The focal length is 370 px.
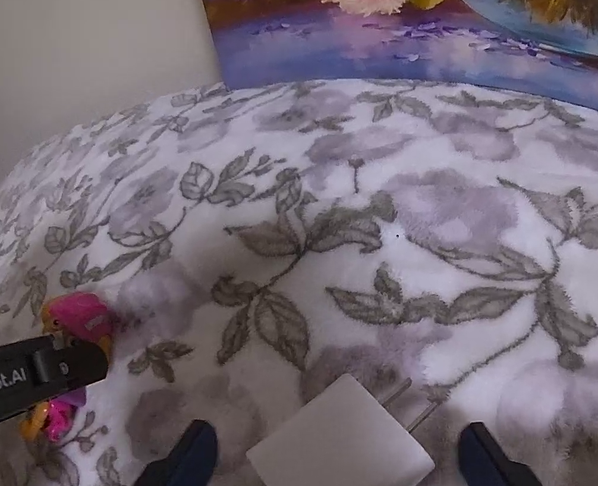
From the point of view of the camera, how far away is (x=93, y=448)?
133 millimetres

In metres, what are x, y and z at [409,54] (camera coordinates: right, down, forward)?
(0.084, -0.160, 0.264)

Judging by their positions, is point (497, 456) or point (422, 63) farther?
point (422, 63)

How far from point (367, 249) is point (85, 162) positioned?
0.343 m

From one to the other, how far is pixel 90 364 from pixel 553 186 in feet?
0.818

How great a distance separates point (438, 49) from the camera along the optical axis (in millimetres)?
251

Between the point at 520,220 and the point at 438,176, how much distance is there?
53 millimetres

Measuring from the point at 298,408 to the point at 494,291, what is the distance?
0.303 ft

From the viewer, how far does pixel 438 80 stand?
10.53 inches

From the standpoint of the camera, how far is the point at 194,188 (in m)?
0.239

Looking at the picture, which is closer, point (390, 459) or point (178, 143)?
point (390, 459)

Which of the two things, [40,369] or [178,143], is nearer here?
[40,369]

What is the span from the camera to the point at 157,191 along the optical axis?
25.3 centimetres

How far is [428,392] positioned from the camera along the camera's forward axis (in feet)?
0.378

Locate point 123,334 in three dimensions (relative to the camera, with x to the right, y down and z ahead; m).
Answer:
(-0.093, 0.043, 0.172)

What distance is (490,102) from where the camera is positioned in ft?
0.764

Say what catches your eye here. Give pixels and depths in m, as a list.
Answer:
- white charger block [340,471]: 0.084 m

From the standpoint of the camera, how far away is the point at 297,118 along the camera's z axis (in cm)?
26.6
